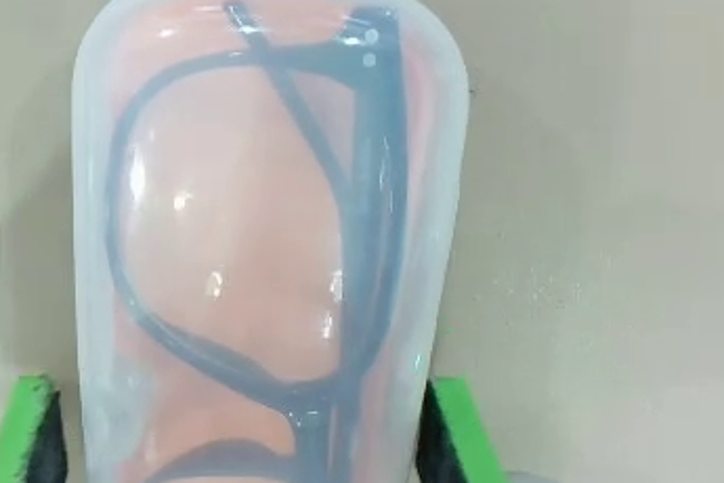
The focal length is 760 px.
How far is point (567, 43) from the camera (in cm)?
13.6
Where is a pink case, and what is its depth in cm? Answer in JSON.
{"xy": [254, 221], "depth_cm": 12.0}
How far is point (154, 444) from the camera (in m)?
0.130
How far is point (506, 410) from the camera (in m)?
0.161
